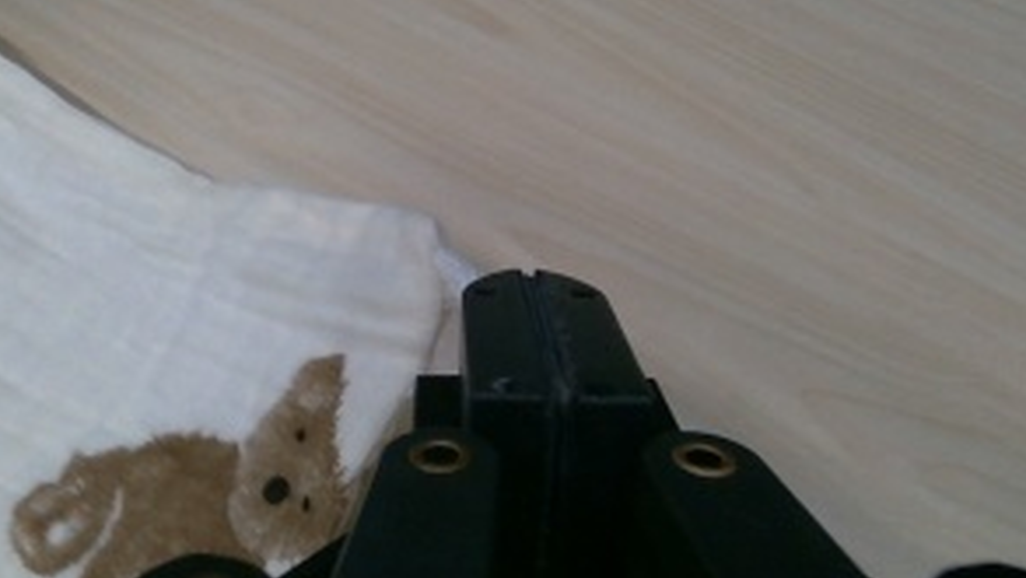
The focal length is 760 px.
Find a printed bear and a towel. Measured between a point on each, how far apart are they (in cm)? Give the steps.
Printed bear: pixel (187, 495), depth ≈ 15.3 cm
Towel: pixel (68, 352), depth ≈ 16.9 cm
Difference in the image plane ≈ 4.2 cm
Depth difference = 16.9 - 15.3 = 1.6 cm
Distance = √(difference in the image plane² + depth difference²) = √(4.2² + 1.6²) = 4.5 cm
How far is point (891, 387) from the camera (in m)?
0.165
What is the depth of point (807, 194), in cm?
19.1
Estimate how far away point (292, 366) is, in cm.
16.7
